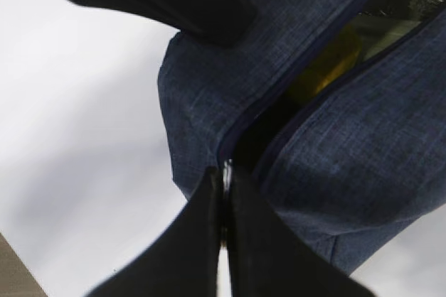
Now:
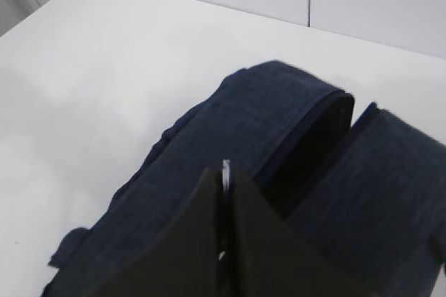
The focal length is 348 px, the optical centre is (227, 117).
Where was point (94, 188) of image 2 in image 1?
[151, 34]
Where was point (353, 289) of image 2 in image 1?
on the gripper
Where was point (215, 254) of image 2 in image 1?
on the gripper
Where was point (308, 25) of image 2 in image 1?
out of view
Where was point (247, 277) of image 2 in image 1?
on the gripper
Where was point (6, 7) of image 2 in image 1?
out of view
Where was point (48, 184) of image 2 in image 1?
[105, 24]
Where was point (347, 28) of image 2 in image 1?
out of view
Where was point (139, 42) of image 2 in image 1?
out of view
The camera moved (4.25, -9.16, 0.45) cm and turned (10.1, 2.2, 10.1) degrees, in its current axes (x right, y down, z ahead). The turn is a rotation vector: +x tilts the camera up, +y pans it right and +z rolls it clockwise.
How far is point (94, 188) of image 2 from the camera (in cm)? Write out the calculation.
Same point in image 1: (151, 34)
Lens distortion: small
With the camera's turn undone = (151, 34) rotated by (-10.1, -2.2, -10.1) degrees = (131, 112)
Disparity in y = 112 - 188 = -76 px
Pixels from centre = 112 - 117 = -5 px
Depth = (focal length · move down - pixels from centre · move ahead) / disparity = (348 · (-9.16) - (-5) · 0.45) / (-76) = (-3187.68 - (-2.25)) / (-76) = -3185.43 / (-76) = 41.9 cm
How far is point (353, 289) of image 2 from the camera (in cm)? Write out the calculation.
Same point in image 1: it moves with the camera, so can't triangulate
Depth by eye ≈ 5.8 cm
